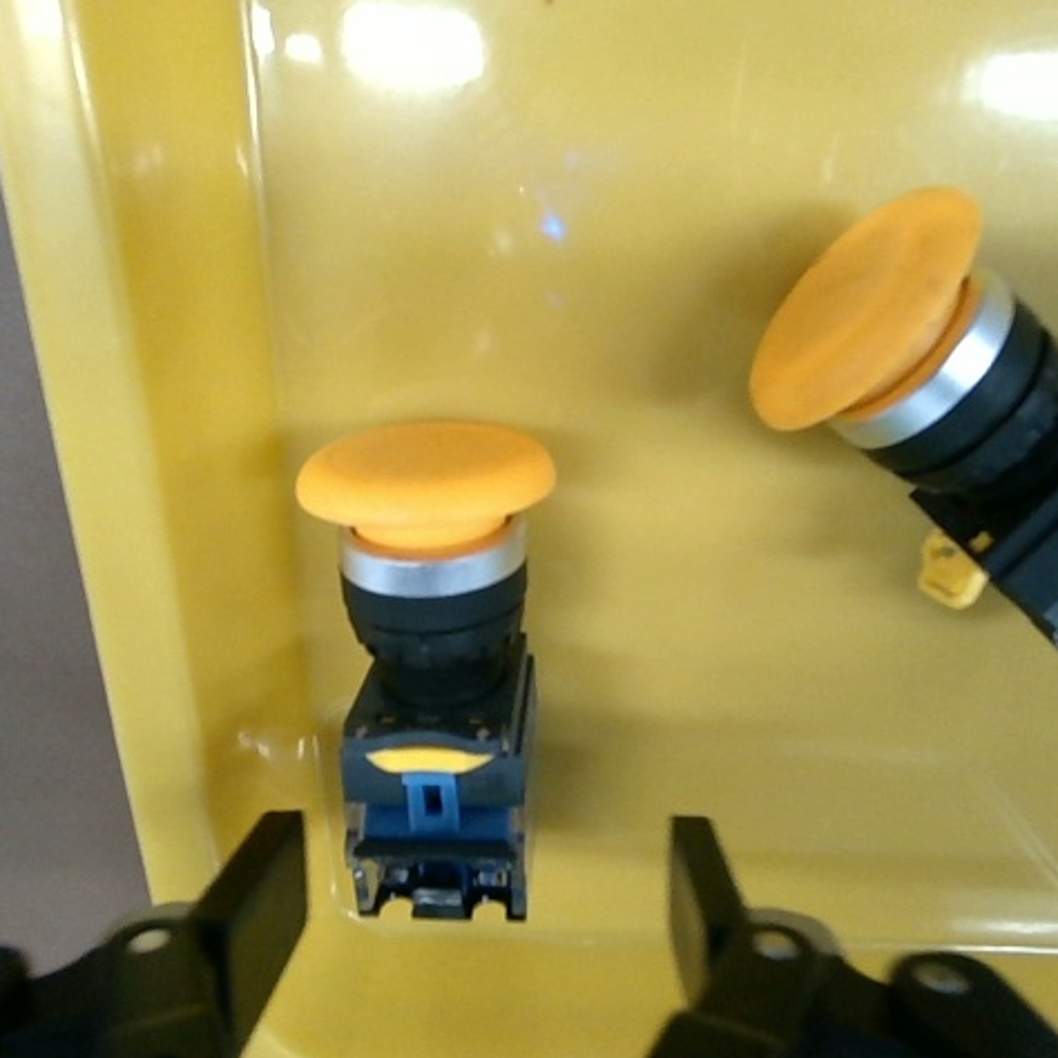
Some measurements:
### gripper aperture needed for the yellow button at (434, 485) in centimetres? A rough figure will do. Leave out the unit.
4

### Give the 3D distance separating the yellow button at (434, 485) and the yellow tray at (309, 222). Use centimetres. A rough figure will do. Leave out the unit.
5

